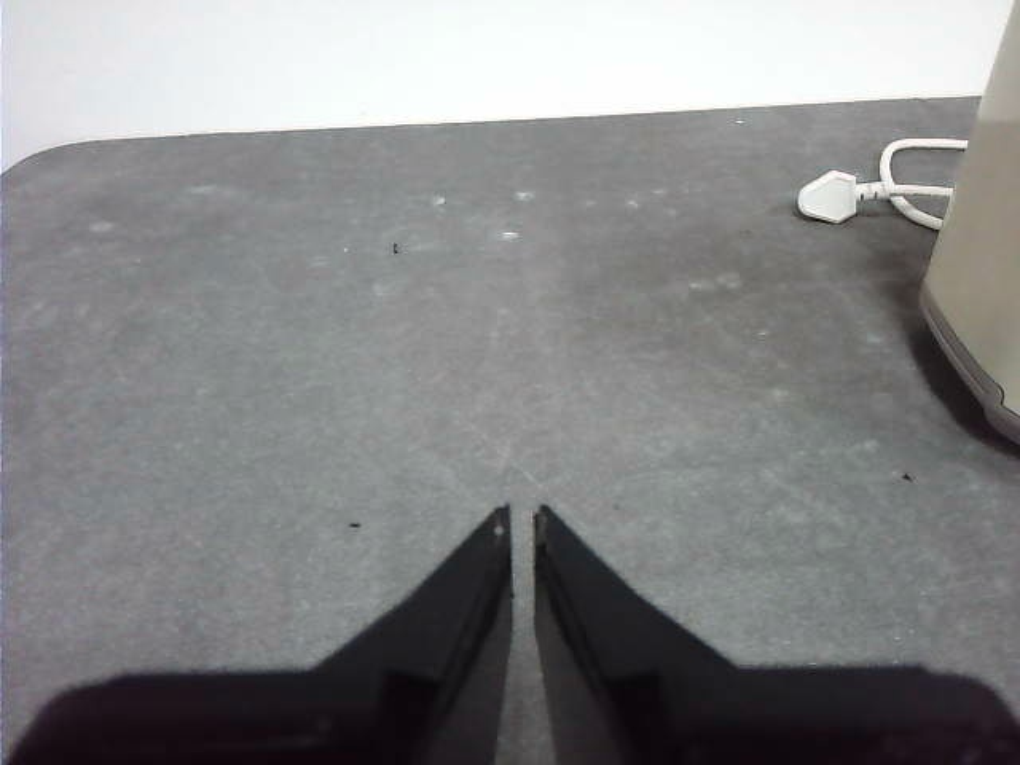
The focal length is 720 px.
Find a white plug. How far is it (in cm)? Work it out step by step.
Location: (834, 193)
Edge pixels: (827, 172), (827, 222)
Apparent size = 222 − 172 = 50 px
Real size ≈ 3.4 cm
Distance from the camera = focal length × real size ÷ apparent size = 720 × 3.4 ÷ 50 = 49.0 cm
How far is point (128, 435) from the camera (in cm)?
32.3
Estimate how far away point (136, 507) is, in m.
0.29
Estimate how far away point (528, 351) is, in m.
0.37
